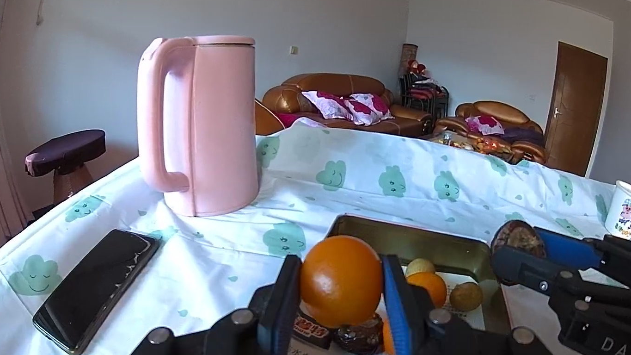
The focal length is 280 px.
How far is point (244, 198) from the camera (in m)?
0.351
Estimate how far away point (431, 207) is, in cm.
39.8
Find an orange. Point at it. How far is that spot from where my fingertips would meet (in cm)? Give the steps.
Where the fingertips would meet: pixel (340, 265), depth ≈ 13.1 cm
Orange: pixel (340, 280), depth ≈ 10.2 cm
Ahead = object depth - fingertip depth = 10.2 - 13.1 = -2.9 cm
Right of the fingertips ≈ 0.0 cm
Down from the fingertips ≈ -0.2 cm
Straight-line distance = √(ahead² + right² + down²) = √((-2.9)² + 0.0² + (-0.2)²) = 2.9 cm
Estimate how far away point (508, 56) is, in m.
3.420
